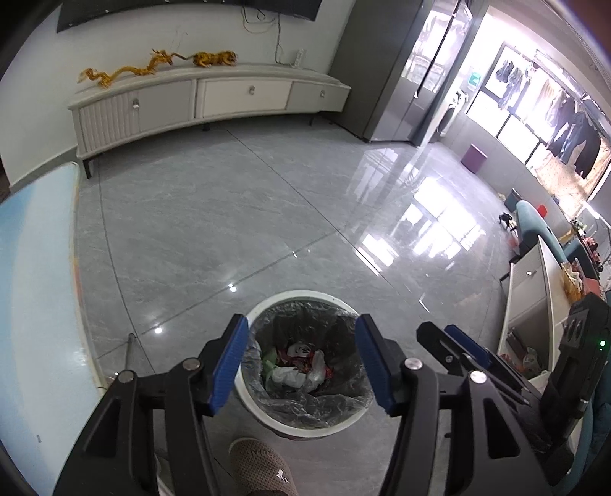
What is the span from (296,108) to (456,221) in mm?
1357

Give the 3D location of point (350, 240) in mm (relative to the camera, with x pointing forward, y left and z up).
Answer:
(927, -192, 68)

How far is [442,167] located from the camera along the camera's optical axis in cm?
206.0

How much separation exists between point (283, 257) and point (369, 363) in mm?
696

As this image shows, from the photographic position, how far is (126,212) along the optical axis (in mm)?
698

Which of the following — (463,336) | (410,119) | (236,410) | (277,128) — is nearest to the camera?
(463,336)

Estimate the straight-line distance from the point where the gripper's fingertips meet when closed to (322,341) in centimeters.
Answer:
33.7

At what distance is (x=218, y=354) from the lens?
3.45 inches

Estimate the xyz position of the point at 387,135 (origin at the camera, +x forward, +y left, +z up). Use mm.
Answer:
(1725, -733, 1045)

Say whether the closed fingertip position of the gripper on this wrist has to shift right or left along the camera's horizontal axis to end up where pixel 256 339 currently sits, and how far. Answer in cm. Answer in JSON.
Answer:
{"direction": "left", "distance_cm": 7.3}

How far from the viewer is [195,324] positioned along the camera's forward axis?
0.565m

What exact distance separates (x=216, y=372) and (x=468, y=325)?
3.737ft

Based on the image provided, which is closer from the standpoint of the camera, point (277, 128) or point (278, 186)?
point (278, 186)

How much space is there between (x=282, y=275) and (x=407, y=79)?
5.542ft

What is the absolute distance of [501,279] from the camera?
3.814 feet

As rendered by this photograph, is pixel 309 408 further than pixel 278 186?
No

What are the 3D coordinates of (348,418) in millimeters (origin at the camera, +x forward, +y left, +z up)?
(291, -71, -246)

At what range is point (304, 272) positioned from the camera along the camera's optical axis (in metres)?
0.770

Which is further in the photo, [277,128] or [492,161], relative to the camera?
[492,161]

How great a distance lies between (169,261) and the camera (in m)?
0.648

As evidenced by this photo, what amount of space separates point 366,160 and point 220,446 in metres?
1.656

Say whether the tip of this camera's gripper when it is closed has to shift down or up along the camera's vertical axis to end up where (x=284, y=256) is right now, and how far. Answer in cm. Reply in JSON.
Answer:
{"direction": "up", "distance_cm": 3.6}

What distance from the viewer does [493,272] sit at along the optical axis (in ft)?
3.899

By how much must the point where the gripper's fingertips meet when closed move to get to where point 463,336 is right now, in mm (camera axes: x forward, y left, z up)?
(40, -149, -39)

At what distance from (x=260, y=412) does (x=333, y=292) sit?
0.522m

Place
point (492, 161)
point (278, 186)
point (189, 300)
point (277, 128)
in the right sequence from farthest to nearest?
point (492, 161)
point (277, 128)
point (278, 186)
point (189, 300)

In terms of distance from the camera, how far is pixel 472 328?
0.842 meters
